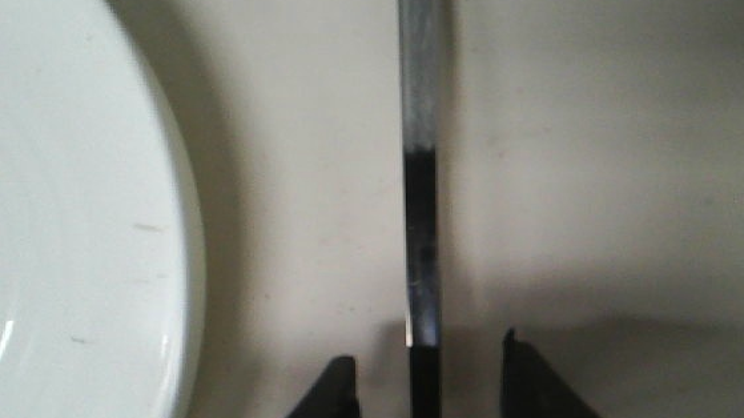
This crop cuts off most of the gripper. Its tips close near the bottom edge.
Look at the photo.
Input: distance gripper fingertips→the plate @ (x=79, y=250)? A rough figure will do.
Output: Approximately 9 cm.
